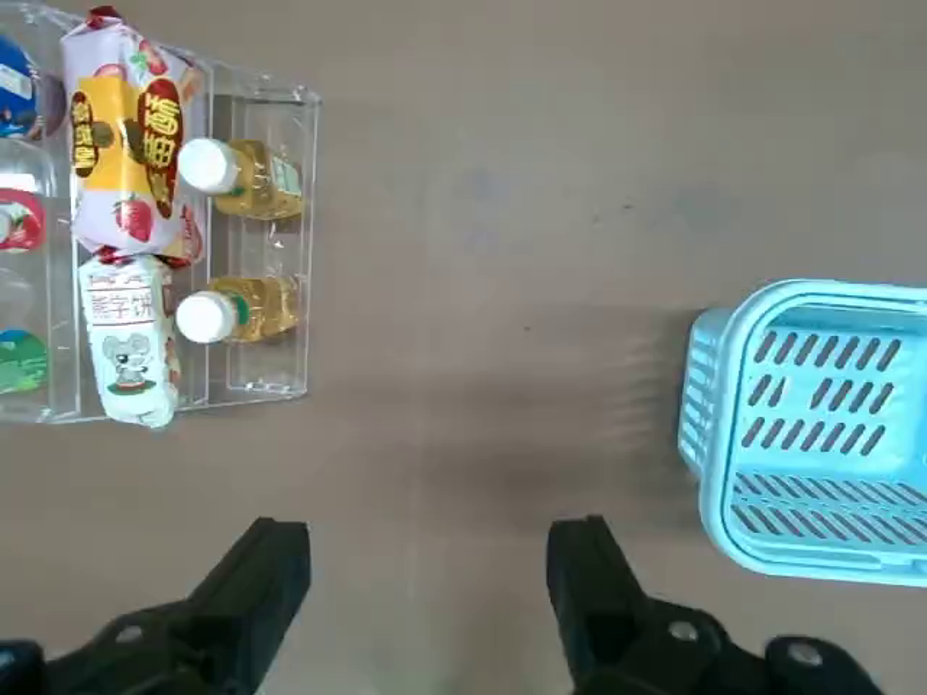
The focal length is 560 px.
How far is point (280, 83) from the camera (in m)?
0.565
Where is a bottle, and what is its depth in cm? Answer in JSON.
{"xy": [252, 181], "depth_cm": 46.8}
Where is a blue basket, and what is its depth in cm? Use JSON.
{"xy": [803, 423], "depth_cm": 60.7}
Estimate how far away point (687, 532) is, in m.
0.629
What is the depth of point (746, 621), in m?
0.643
